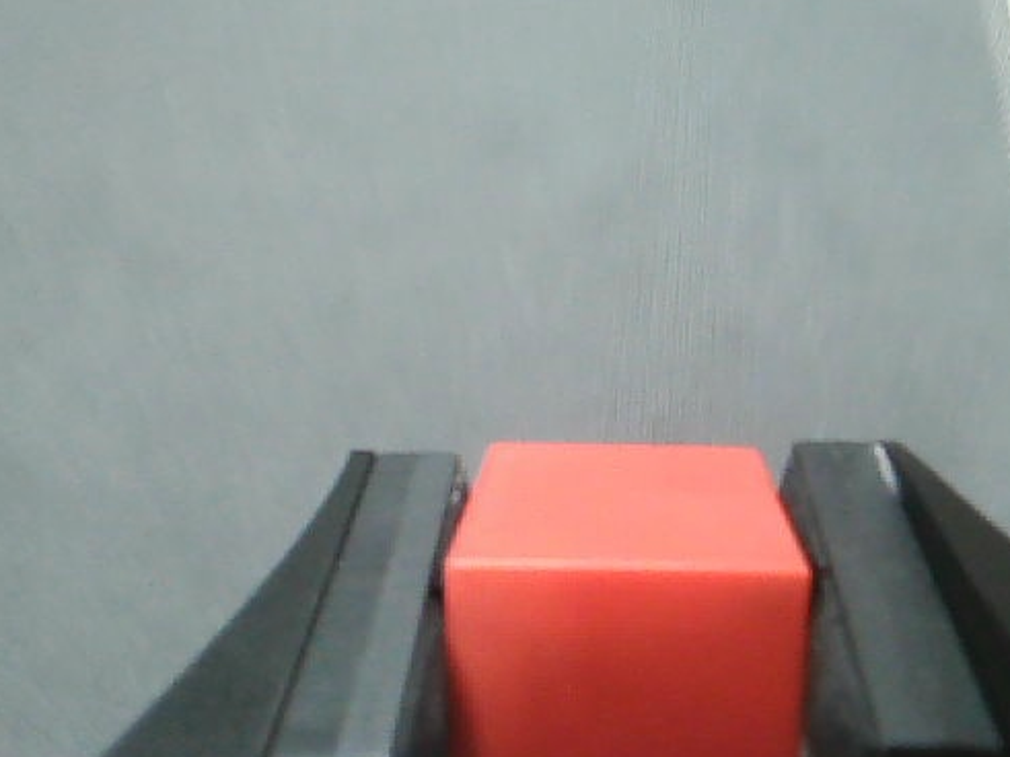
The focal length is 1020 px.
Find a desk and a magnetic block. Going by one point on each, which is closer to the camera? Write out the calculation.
Desk: at (472, 89), depth: about 44.0 cm
Magnetic block: at (624, 605), depth: about 8.9 cm
Compare the depths: 8.9 < 44.0
Closer: magnetic block
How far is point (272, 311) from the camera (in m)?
0.369
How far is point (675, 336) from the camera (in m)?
0.368
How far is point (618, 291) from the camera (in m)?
0.378
